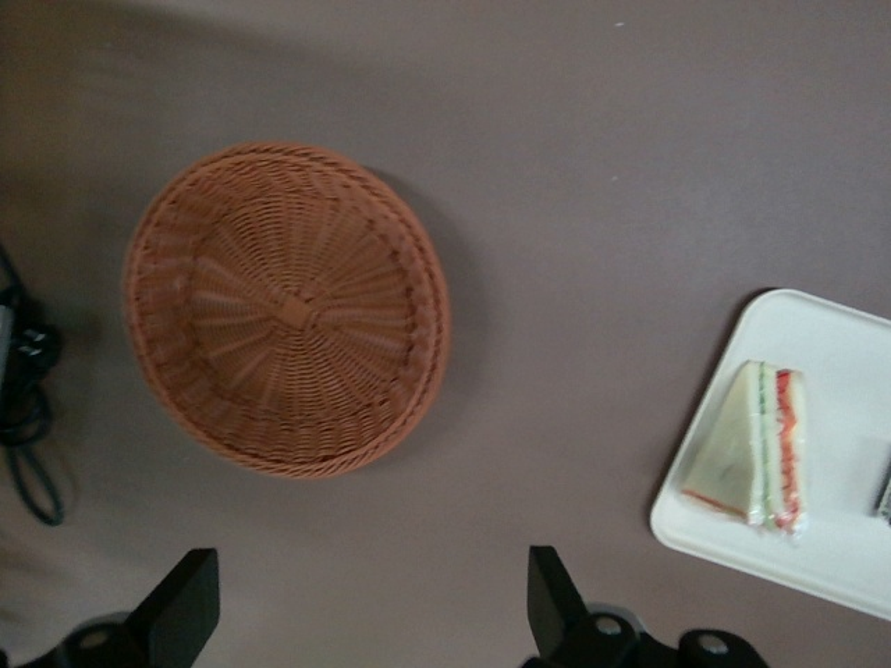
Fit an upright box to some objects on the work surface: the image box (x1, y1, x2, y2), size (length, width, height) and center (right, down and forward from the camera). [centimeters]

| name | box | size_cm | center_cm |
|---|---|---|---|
| brown wicker basket | [125, 143, 450, 477] | [28.2, 28.0, 6.0] | [-13.8, -1.8, 49.0] |

